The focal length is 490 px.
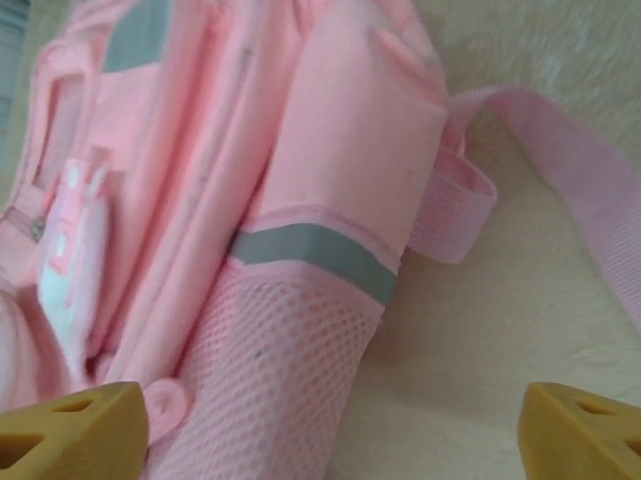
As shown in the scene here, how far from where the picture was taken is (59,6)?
0.552 meters

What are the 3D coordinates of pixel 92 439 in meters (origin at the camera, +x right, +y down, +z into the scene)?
(-0.035, 0.031, 0.078)

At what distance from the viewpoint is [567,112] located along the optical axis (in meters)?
0.173

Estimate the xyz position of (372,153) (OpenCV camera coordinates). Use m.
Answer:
(0.015, -0.025, 0.138)

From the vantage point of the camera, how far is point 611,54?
0.542 feet

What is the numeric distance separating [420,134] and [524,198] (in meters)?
0.060

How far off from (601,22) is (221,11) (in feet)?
0.462

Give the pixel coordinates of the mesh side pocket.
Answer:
(271,396)

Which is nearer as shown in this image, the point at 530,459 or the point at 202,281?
the point at 530,459

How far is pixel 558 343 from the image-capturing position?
0.543ft

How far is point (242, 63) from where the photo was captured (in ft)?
0.552

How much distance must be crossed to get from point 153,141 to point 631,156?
0.546 feet

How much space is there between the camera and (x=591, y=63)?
0.556 ft

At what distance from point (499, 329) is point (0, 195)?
639 mm

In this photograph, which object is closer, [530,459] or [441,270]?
[530,459]

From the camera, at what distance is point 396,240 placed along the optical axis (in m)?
0.143

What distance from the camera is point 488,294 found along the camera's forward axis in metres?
0.184

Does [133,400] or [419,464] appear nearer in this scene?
[133,400]
